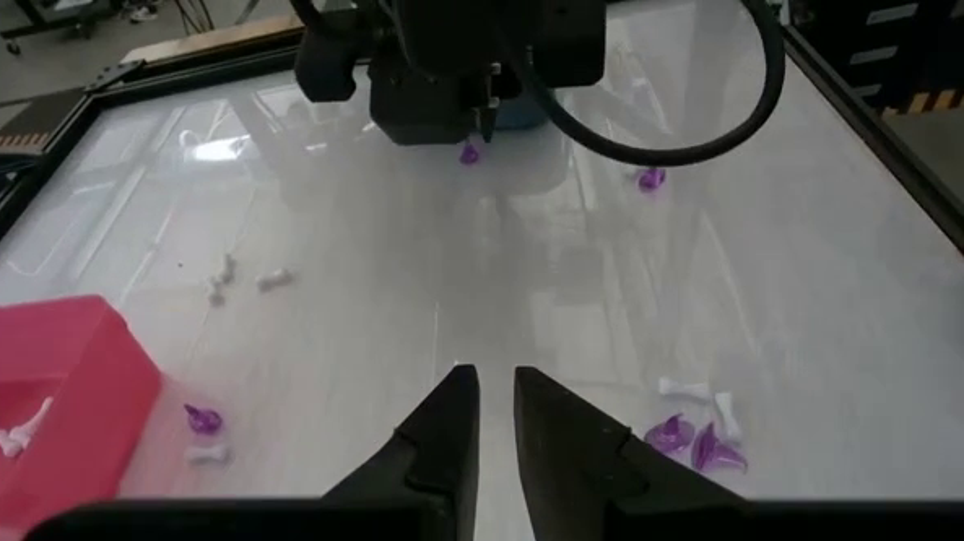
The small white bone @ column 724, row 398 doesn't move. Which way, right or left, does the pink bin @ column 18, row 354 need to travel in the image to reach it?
right
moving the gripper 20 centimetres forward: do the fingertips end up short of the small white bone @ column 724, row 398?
no
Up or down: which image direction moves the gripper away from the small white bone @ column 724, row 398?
up
